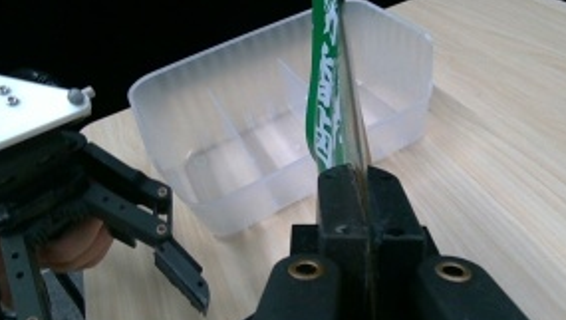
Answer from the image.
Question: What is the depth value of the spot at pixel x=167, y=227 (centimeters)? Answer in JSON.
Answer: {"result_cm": 23.1}

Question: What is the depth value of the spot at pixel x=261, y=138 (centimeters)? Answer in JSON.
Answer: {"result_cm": 44.1}

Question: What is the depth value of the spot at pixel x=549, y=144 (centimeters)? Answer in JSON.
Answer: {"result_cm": 35.3}

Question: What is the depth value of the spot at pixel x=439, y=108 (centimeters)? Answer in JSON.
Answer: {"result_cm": 41.8}

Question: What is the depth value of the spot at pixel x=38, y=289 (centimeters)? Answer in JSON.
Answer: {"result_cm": 20.8}

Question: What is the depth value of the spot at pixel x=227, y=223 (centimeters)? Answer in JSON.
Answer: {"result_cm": 34.3}

